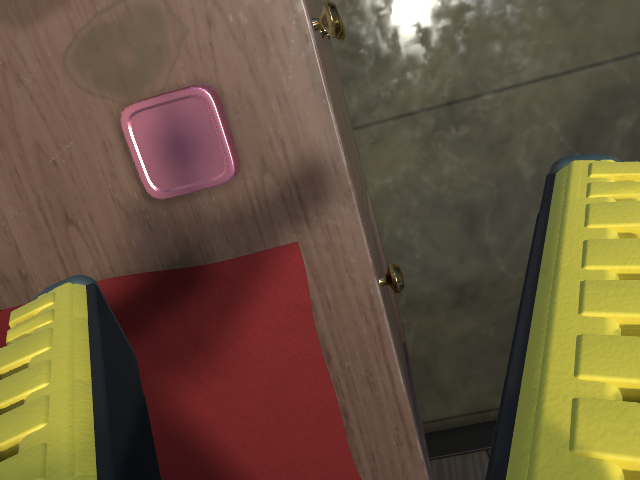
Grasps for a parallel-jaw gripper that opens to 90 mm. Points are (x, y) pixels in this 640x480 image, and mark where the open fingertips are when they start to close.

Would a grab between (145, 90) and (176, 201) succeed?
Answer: Yes

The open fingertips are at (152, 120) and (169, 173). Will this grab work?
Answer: No

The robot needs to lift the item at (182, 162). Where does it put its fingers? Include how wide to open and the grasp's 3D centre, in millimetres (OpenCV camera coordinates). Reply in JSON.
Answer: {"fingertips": [[172, 82], [205, 195]], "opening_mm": 90, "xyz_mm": [-102, -78, 447]}

